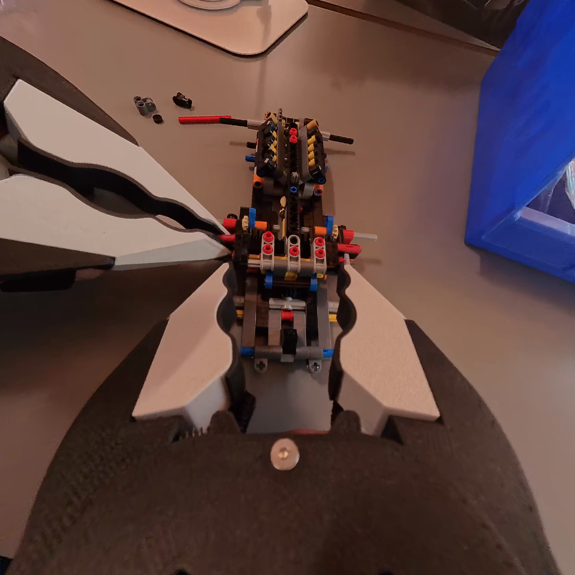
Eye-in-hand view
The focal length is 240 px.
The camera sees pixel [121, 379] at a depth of 2.7 inches.
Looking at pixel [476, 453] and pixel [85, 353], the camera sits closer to pixel [476, 453].
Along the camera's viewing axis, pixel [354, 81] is 10.9 inches out.
